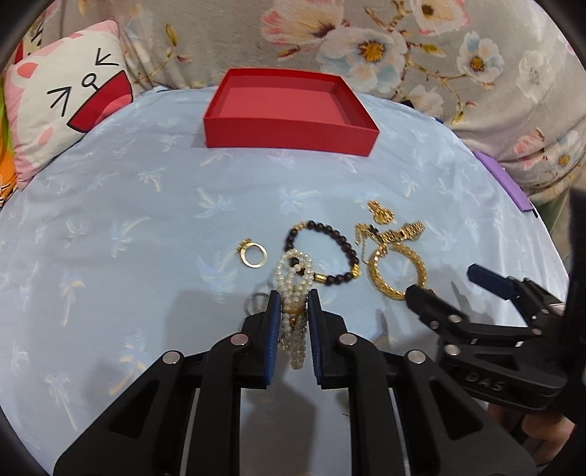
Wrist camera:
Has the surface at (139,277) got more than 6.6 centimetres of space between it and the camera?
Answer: Yes
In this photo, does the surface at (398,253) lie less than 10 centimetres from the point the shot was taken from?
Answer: No
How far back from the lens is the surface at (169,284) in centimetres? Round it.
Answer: 15
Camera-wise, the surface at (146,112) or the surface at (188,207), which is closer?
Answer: surface at (188,207)
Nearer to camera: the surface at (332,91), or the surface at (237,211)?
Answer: surface at (237,211)
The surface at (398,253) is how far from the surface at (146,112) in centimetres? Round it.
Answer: 50
